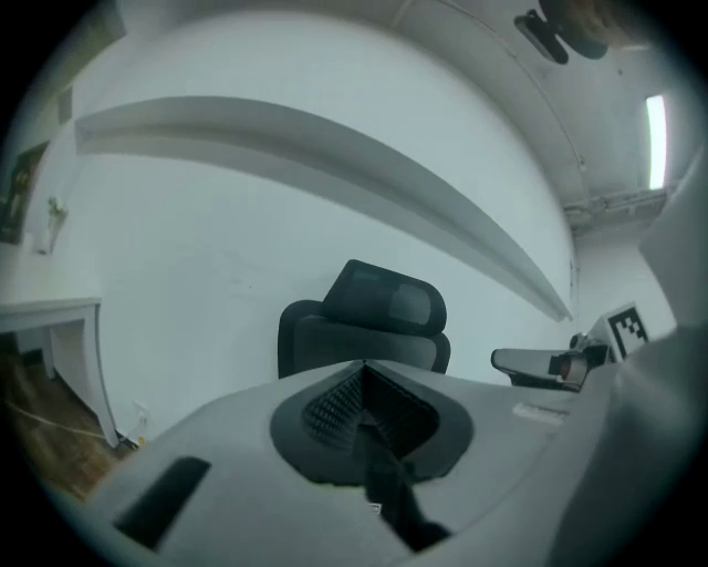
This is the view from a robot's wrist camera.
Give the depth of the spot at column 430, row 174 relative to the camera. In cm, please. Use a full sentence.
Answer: In camera coordinates, the spot at column 430, row 174 has a depth of 45.2 centimetres.
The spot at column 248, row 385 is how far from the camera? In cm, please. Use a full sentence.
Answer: Looking through the camera, the spot at column 248, row 385 is about 40.8 centimetres away.
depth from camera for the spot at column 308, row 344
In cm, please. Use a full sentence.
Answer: Relative to the camera, the spot at column 308, row 344 sits at a depth of 40.9 centimetres.
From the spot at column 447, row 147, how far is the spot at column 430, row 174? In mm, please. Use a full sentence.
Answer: The segment joining the spot at column 447, row 147 and the spot at column 430, row 174 has a length of 182 millimetres.
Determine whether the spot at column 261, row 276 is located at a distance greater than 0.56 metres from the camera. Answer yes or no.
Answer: No
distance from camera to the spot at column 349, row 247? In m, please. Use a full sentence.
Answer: Seen from the camera, the spot at column 349, row 247 lies at a depth of 0.524 metres.
